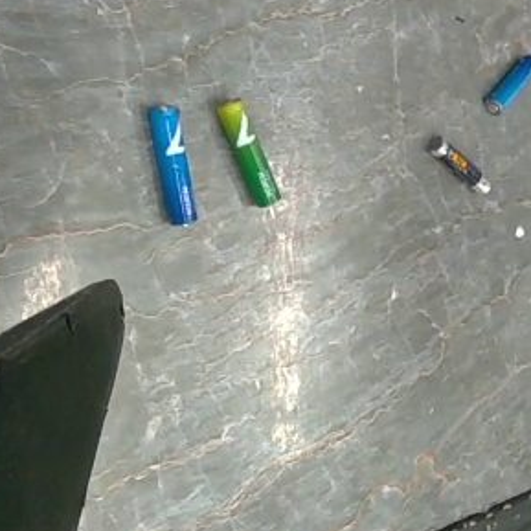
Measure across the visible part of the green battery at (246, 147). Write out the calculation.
Real size ≈ 4.3 cm
Opposite edges: (228, 103), (270, 205)
Size in pixels = √((270 - 228)² + (205 - 103)²) = 110 px
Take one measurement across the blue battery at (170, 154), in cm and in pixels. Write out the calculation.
Real size ≈ 4.2 cm
Opposite edges: (162, 107), (183, 224)
Size in pixels = √((183 - 162)² + (224 - 107)²) = 119 px
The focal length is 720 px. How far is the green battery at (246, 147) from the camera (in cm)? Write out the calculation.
Depth = focal length × real size / size in pixels = 720 × 4.3 / 110 = 28.1 cm
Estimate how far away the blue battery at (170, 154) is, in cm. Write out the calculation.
Depth = focal length × real size / size in pixels = 720 × 4.2 / 119 = 25.4 cm
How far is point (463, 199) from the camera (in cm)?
36.8
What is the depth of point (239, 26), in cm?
28.1
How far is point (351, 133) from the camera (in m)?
0.319
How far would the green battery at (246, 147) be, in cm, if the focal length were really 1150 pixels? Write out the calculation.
Depth = focal length × real size / size in pixels = 1150 × 4.3 / 110 = 45.0 cm
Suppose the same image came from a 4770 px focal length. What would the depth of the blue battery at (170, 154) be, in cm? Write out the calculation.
Depth = focal length × real size / size in pixels = 4770 × 4.2 / 119 = 168.4 cm
